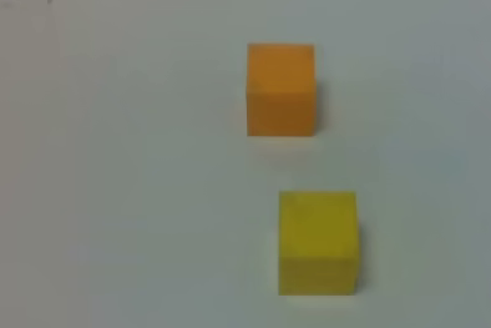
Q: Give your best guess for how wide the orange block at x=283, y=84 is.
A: about 1.6 inches
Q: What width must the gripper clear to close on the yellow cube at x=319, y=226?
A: about 1.6 inches
